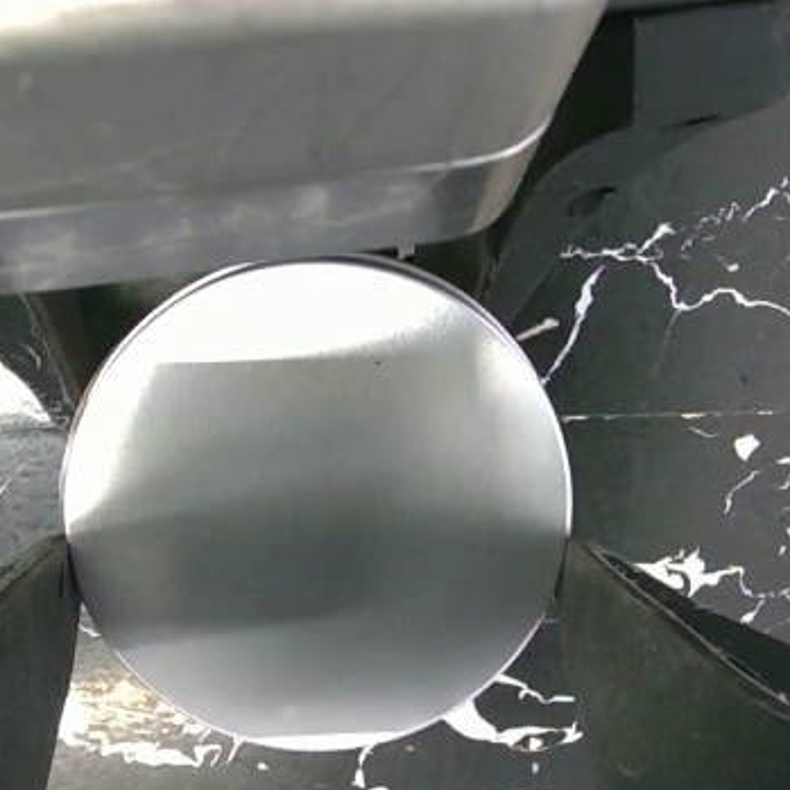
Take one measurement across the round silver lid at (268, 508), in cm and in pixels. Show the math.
Actual size ≈ 8.1 cm
Opposite edges: (67, 525), (568, 485)
Apparent size = sqrt((568 - 67)^2 + (525 - 485)^2) = 503 px
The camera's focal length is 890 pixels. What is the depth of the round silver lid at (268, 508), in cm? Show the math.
Distance = focal length * actual size / apparent size = 890 * 8.1 / 503 = 14.3 cm
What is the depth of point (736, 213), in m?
0.219
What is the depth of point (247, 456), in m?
0.141
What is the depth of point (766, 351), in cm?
22.6
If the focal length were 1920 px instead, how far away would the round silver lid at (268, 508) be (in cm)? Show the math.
Distance = focal length * actual size / apparent size = 1920 * 8.1 / 503 = 30.9 cm
